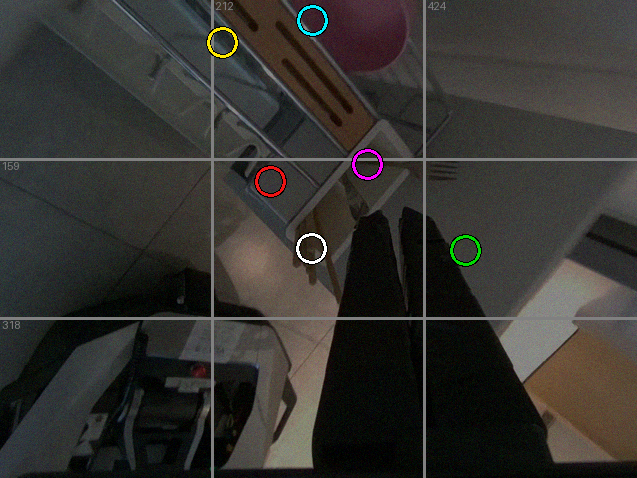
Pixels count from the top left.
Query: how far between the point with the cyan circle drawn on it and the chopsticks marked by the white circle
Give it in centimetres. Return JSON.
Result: {"result_cm": 22.3}
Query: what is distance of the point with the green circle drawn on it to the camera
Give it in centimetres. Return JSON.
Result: {"result_cm": 39.0}
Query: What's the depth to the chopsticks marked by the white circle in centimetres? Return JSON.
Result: {"result_cm": 47.0}
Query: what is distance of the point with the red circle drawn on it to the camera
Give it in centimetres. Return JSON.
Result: {"result_cm": 47.7}
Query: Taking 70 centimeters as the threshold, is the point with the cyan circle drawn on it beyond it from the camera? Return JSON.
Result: {"result": false}
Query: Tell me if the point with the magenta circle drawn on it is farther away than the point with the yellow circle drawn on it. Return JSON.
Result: {"result": true}
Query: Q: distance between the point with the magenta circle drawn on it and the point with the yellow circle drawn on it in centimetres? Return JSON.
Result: {"result_cm": 19.7}
